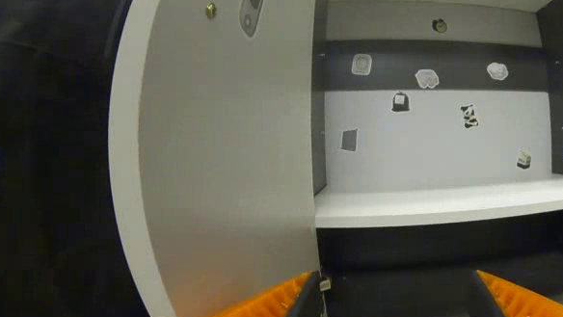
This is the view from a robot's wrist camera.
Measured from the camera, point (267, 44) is 8 inches away.
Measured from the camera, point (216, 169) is 5 inches away.
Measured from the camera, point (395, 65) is 21 inches away.
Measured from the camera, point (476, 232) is 20 inches away.
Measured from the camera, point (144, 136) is 4 inches away.
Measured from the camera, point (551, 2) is 15 inches away.
